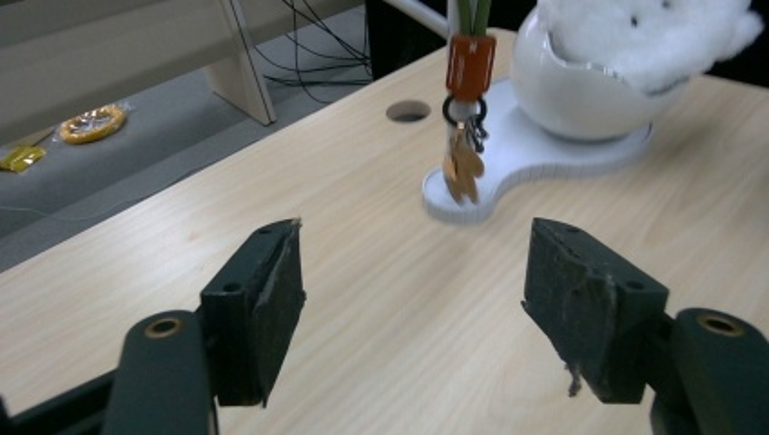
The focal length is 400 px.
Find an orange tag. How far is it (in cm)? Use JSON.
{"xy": [470, 49], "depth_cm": 22.0}
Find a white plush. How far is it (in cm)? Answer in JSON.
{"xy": [661, 40], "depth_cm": 28.0}
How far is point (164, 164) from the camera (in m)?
1.50
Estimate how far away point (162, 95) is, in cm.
193.1
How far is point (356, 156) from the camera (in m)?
0.38
